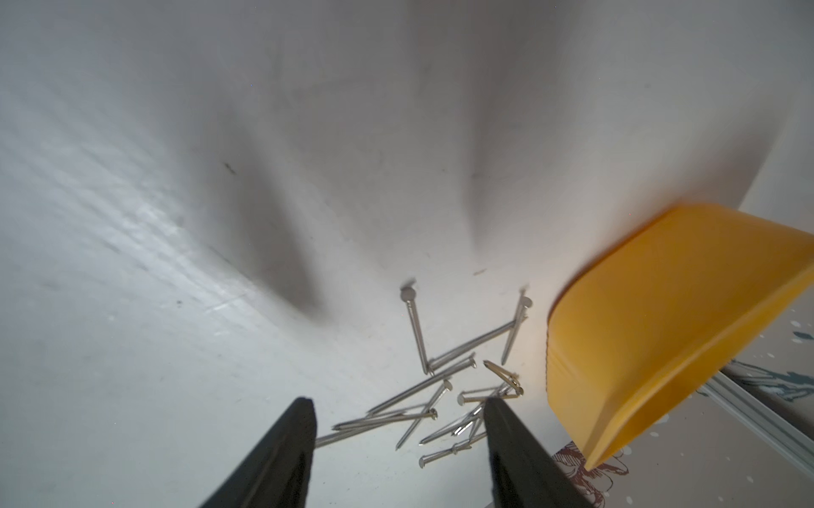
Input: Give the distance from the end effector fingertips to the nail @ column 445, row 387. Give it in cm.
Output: 10.4 cm
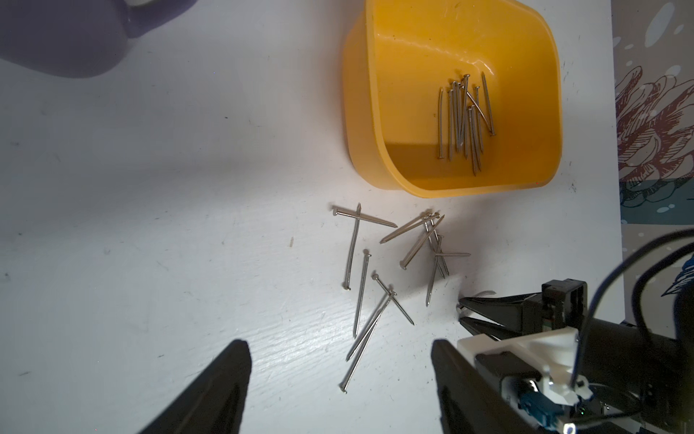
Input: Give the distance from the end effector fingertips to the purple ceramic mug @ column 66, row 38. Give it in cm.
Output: 16.5 cm
